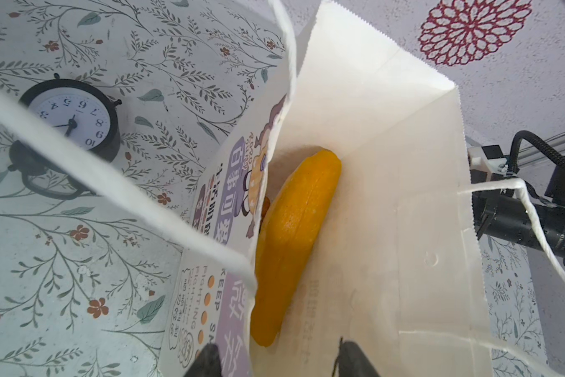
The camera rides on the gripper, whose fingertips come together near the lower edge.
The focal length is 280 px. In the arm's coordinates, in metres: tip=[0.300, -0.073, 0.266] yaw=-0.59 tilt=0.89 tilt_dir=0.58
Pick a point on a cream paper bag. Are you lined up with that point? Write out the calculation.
Cream paper bag: pixel (356, 67)
Where the gripper would land if it went straight down: (180, 321)
Error right in the image ≈ 0.057 m
Error up in the image ≈ 0.145 m
Image right, in the arm's axes = (cos(yaw), sin(yaw)) = (cos(-0.59), sin(-0.59)) = (0.831, -0.556)
Image up, in the arm's axes = (-sin(yaw), cos(yaw)) = (0.556, 0.831)
Move = error right · image right + error up · image up = 0.057 · (0.831, -0.556) + 0.145 · (0.556, 0.831) = (0.128, 0.089) m
New position = tip + move = (0.300, -0.073) + (0.128, 0.089) = (0.428, 0.016) m
Length of the move = √(0.128² + 0.089²) = 0.156 m
Lined up (within 0.02 m)? 0.156 ≥ 0.02, so no
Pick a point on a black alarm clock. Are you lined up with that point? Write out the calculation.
Black alarm clock: pixel (66, 102)
Where the gripper would land if it went straight down: (180, 321)
Error right in the image ≈ -0.141 m
Error up in the image ≈ 0.207 m
Image right, in the arm's axes = (cos(yaw), sin(yaw)) = (cos(-0.59), sin(-0.59)) = (0.831, -0.556)
Image up, in the arm's axes = (-sin(yaw), cos(yaw)) = (0.556, 0.831)
Move = error right · image right + error up · image up = -0.141 · (0.831, -0.556) + 0.207 · (0.556, 0.831) = (-0.002, 0.250) m
New position = tip + move = (0.300, -0.073) + (-0.002, 0.250) = (0.298, 0.177) m
Length of the move = √((-0.002)² + 0.250²) = 0.250 m
Lined up (within 0.02 m)? 0.250 ≥ 0.02, so no
